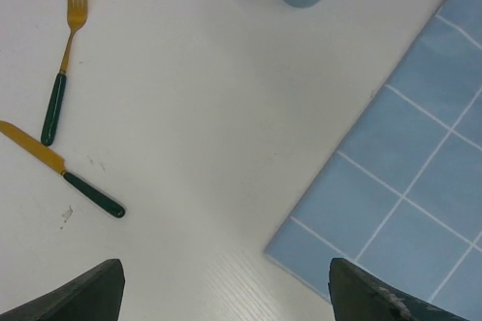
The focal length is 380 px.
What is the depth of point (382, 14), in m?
0.385
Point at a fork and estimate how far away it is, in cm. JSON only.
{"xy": [74, 21], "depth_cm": 42.5}
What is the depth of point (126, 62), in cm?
41.8
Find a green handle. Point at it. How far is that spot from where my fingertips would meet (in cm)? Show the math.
Where the fingertips would meet: pixel (223, 264), depth ≈ 14.9 cm
Green handle: pixel (52, 114), depth ≈ 42.1 cm
Forward = object depth - fingertip depth = 42.1 - 14.9 = 27.2 cm
Right of the fingertips ≈ -19.6 cm
Down from the fingertips ≈ -13.2 cm
Total distance = √(forward² + right² + down²) = √(27.2² + (-19.6)² + (-13.2)²) = 36.0 cm
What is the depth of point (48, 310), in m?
0.091
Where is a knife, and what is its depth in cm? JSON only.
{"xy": [12, 131], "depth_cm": 43.4}
